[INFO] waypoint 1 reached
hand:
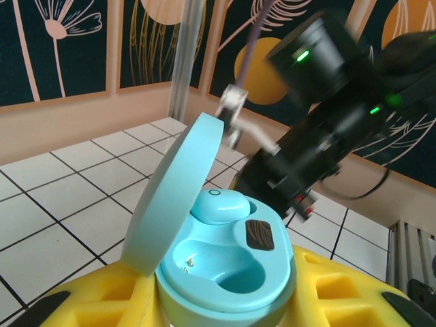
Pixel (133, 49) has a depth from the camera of 0.681 m.
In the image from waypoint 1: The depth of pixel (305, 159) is 0.250 m.
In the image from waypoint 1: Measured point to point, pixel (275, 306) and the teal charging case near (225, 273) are 0.016 m apart.
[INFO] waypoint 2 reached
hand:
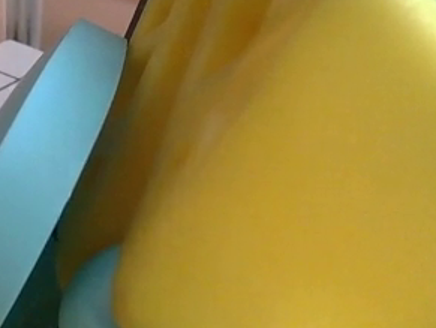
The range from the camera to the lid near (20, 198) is 0.056 m.
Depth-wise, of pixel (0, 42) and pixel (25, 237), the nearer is pixel (25, 237).
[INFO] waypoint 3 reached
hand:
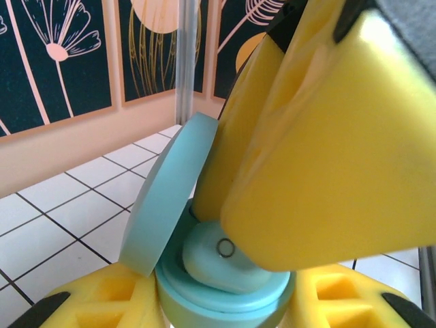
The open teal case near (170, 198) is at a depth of 0.059 m.
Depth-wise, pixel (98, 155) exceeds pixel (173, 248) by 0.610 m.
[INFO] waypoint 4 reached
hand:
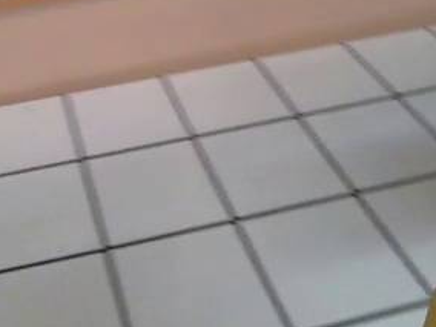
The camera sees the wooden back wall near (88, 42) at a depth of 0.566 m.
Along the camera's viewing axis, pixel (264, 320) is 0.417 m out.
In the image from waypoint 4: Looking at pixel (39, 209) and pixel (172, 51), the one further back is pixel (172, 51).
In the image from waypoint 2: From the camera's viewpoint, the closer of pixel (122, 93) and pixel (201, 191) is pixel (201, 191).
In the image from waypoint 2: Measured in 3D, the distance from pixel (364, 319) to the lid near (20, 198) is 0.033 m.
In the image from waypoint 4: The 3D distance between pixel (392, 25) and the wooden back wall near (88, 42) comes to 0.340 m.
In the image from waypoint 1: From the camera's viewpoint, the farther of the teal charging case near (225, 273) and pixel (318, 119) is pixel (318, 119).
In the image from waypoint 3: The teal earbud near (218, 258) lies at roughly 0.065 m from the camera.
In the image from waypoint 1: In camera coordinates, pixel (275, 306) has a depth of 0.063 m.
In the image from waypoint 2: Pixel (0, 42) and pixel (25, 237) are 0.882 m apart.
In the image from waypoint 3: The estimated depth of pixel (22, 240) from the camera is 0.428 m.
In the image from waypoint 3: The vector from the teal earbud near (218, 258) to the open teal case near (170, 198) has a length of 0.019 m.
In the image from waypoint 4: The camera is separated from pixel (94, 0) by 0.541 m.
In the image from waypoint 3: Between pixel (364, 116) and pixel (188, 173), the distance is 0.038 m.
